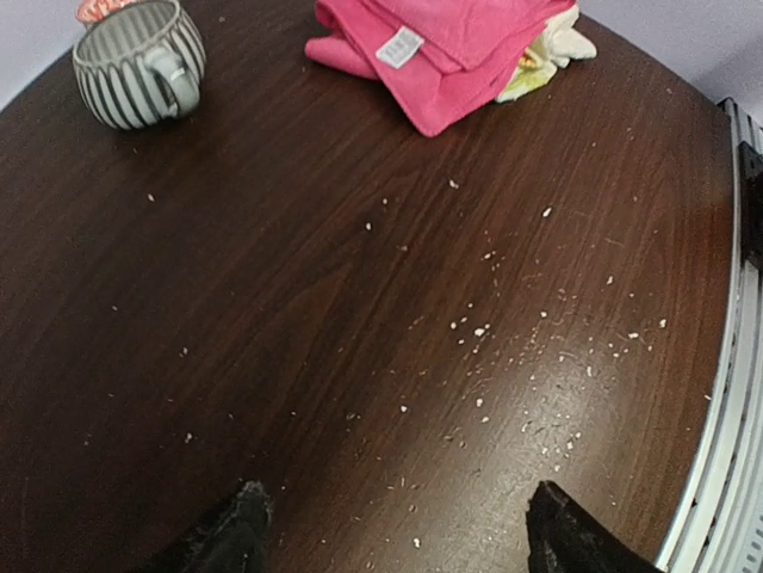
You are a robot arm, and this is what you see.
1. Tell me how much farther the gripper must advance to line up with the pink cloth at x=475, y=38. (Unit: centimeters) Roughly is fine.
24
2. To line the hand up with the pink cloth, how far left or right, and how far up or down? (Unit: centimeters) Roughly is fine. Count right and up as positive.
6, 16
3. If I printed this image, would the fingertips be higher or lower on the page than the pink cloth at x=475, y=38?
lower
